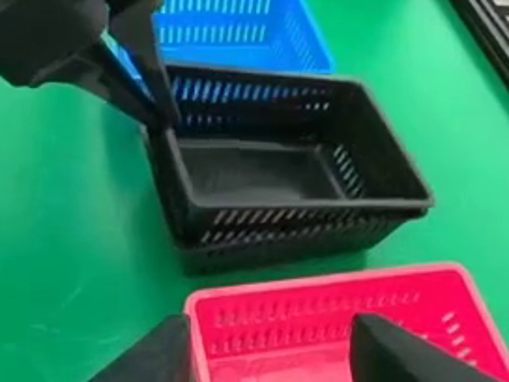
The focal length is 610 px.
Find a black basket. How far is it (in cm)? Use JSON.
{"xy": [290, 184], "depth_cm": 41.0}
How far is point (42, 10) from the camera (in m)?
0.207
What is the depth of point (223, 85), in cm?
36.6
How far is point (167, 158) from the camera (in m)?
0.324
